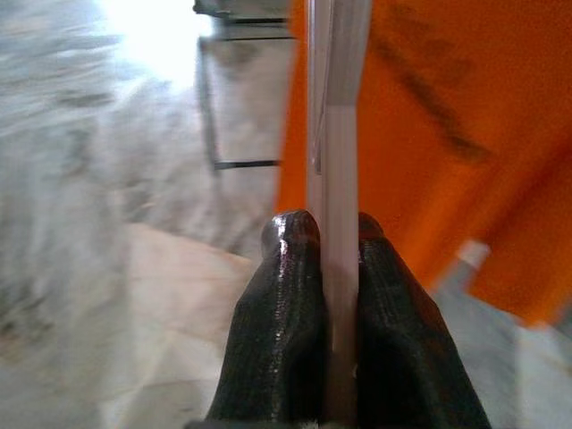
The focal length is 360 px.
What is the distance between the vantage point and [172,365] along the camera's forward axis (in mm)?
775

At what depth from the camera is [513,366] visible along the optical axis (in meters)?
0.826

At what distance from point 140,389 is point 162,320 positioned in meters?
0.142

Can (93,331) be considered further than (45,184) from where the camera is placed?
No

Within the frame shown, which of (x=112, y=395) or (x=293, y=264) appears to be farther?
(x=112, y=395)

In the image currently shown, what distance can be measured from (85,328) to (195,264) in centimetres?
27.5

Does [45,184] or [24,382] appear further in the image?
[45,184]

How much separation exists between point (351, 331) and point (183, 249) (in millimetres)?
885

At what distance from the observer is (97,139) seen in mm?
1117

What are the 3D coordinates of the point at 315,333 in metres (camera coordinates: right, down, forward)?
(0.005, 0.020, 0.058)

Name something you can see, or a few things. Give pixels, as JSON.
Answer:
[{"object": "pale plastic hanger", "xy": [333, 115]}, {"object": "orange printed T-shirt", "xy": [446, 125]}]

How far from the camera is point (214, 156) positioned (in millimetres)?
1080

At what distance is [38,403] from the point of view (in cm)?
76.2

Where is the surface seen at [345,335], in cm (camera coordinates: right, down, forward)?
(1.1, 2.2, 6.5)

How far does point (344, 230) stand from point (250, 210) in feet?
2.989

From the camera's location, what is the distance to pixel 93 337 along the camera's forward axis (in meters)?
0.808

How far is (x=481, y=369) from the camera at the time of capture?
82.2cm

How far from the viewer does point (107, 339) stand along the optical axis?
80.5cm
